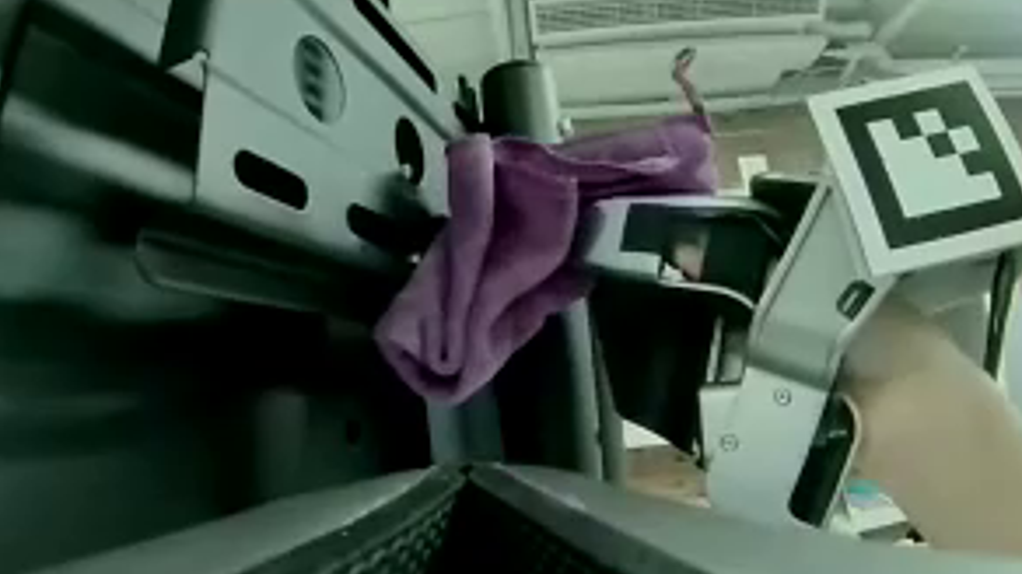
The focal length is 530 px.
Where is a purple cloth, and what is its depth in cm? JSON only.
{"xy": [495, 274], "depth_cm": 20.2}
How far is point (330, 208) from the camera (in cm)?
16.0
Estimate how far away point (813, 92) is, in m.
2.51
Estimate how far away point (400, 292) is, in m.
0.20
